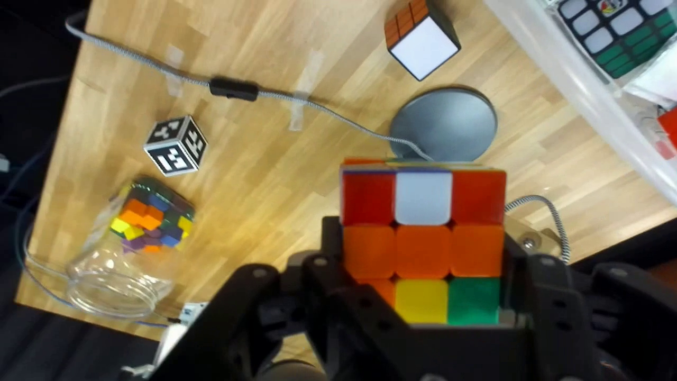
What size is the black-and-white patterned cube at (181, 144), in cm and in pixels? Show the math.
Actual size ≈ 7.7 cm
Edge pixels: (147, 153), (206, 139)
Apparent size = √((206 − 147)² + (153 − 139)²) = 61 px
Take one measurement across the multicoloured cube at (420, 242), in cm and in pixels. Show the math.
Actual size ≈ 5.9 cm
Edge pixels: (343, 239), (502, 246)
Apparent size = √((502 − 343)² + (246 − 239)²) = 159 px
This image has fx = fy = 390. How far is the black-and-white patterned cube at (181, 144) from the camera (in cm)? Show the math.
Distance from the camera = focal length × actual size / apparent size = 390 × 7.7 / 61 = 49.2 cm
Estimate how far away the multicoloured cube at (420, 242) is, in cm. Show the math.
Distance from the camera = focal length × actual size / apparent size = 390 × 5.9 / 159 = 14.5 cm
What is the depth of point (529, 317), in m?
0.098
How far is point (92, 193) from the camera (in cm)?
65.0
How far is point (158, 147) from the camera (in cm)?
49.2
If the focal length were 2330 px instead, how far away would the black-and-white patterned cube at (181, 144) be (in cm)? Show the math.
Distance from the camera = focal length × actual size / apparent size = 2330 × 7.7 / 61 = 294.1 cm
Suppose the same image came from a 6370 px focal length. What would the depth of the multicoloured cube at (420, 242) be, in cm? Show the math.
Distance from the camera = focal length × actual size / apparent size = 6370 × 5.9 / 159 = 236.4 cm
